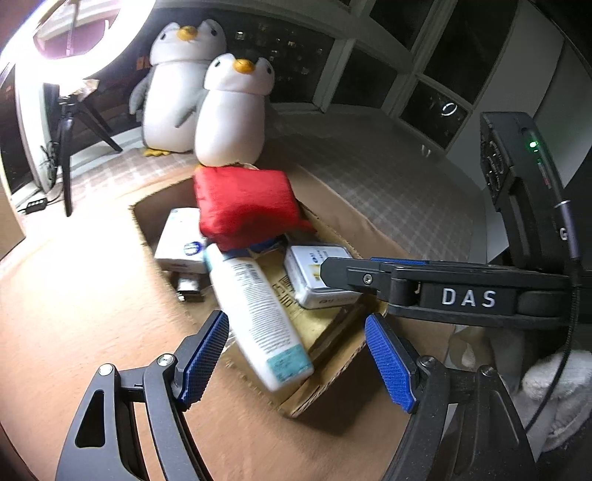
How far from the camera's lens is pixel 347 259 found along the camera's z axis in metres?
0.131

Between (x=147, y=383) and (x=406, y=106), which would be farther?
(x=406, y=106)

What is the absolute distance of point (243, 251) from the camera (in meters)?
0.205

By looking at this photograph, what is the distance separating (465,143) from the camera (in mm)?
927

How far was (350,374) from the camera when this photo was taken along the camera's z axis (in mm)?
218

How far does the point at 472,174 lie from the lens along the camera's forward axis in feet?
3.184

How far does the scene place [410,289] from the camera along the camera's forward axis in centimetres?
7.6

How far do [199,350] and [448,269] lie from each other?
9.9 centimetres

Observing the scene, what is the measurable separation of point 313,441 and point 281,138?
56.9 centimetres

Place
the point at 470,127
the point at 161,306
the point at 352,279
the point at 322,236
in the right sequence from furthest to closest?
the point at 470,127 → the point at 322,236 → the point at 161,306 → the point at 352,279

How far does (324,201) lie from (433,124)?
47.27 inches

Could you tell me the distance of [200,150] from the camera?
307 mm

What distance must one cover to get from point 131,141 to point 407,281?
0.545 meters

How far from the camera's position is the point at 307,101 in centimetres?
72.2

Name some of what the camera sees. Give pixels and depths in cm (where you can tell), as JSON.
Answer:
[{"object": "red cushion", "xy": [244, 207], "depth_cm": 18.9}, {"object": "small white carton", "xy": [181, 237], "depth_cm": 21.1}, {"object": "white fluffy cloth", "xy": [559, 390]}, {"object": "tripod", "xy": [67, 148]}, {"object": "white bottle", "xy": [255, 311], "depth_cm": 16.4}, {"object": "white plastic case", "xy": [318, 278]}]

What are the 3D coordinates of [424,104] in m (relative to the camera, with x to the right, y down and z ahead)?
(0.762, -0.882, 0.993)

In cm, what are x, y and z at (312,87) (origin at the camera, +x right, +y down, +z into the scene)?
(5.5, -60.2, 67.8)
